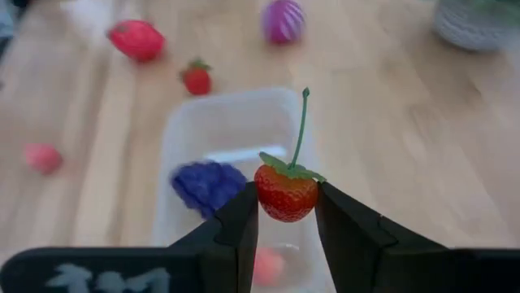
would the small red strawberry at pixel (196, 77) be more than 6 cm across
Write 1 for yes and 0 for no.
0
